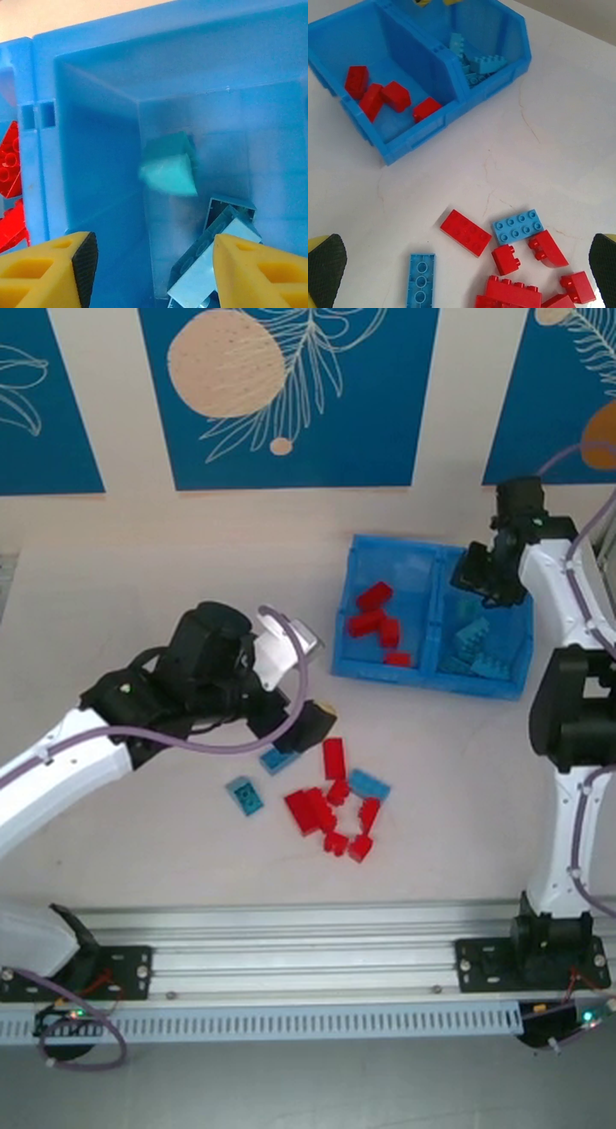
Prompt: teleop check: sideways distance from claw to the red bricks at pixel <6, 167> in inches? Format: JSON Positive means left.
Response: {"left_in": 5.2}

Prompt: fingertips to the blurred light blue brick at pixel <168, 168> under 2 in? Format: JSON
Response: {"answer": false}

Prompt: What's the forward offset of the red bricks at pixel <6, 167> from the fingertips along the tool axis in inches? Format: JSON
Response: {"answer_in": 4.9}

